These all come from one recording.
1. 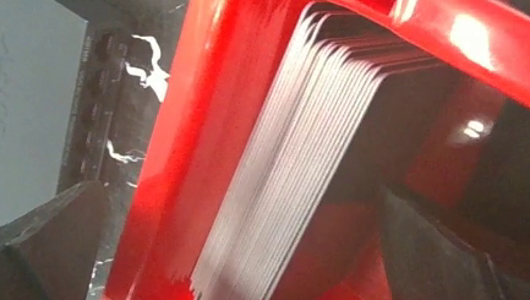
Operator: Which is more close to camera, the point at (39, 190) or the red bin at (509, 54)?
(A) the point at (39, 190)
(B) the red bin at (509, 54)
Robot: B
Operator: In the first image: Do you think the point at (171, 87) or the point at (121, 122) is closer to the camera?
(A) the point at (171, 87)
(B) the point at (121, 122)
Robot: A
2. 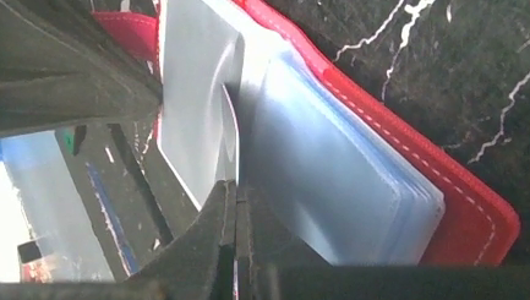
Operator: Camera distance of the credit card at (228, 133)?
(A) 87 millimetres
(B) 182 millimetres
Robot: B
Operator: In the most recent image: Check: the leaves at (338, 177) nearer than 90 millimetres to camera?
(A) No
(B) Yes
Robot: A
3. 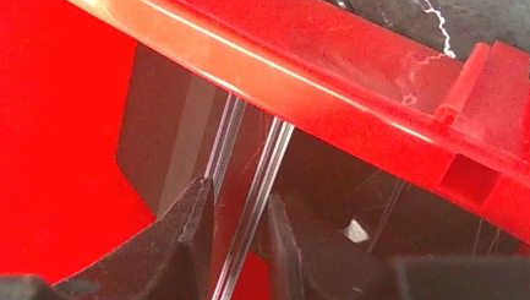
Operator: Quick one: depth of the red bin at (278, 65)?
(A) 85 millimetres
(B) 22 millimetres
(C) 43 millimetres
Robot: A
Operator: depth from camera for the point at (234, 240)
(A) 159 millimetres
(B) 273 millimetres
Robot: A
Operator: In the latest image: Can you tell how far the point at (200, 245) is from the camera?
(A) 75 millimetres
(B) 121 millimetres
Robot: B
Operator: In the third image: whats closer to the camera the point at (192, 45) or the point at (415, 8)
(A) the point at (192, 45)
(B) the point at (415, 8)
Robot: A
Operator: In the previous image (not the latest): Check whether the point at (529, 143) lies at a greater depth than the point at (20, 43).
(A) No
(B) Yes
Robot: A
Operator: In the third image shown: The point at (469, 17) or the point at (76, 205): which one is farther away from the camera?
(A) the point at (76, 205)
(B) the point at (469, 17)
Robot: A
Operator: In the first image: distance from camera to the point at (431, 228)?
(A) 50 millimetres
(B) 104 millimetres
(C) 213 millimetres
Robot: B
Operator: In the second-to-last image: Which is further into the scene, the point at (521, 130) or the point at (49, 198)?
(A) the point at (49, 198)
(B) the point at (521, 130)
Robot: A
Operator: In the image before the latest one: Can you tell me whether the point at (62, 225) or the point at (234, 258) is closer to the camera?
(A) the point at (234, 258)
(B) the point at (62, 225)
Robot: A
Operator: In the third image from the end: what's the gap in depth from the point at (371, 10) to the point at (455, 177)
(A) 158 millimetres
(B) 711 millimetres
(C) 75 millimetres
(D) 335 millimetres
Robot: C
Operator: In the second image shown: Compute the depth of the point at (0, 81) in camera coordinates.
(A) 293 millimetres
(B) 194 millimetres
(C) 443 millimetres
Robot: B
